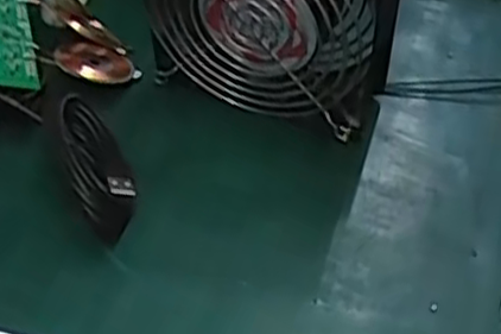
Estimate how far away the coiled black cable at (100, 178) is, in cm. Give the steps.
Edges: (58, 100), (124, 232)
True size ≈ 7.1 cm
Size in the image = √((124 − 58)² + (232 − 100)²) = 148 px
Focal length ≈ 790 px
Depth = focal length × true size ÷ size in the image = 790 × 7.1 ÷ 148 = 37.9 cm
